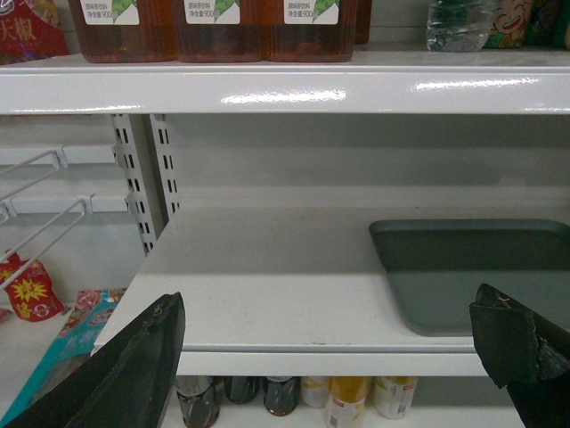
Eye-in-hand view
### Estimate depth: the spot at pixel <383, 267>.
approximately 20.7 in

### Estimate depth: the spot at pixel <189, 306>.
approximately 18.4 in

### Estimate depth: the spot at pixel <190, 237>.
approximately 23.9 in

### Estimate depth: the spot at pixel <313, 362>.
approximately 15.9 in

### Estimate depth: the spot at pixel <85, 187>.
approximately 26.0 in

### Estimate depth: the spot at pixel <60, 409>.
approximately 2.4 in

